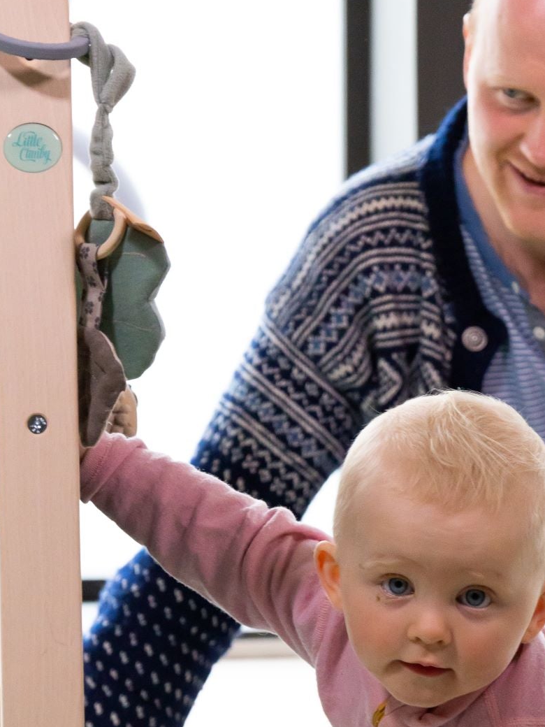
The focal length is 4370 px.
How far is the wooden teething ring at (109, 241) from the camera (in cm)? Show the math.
Endpoints: (75, 251), (126, 210)
True size ≈ 3.5 cm
Apparent size = √((126 − 75)² + (251 − 210)²) = 65 px
Distance from the camera = focal length × true size / apparent size = 4370 × 3.5 / 65 = 235.3 cm
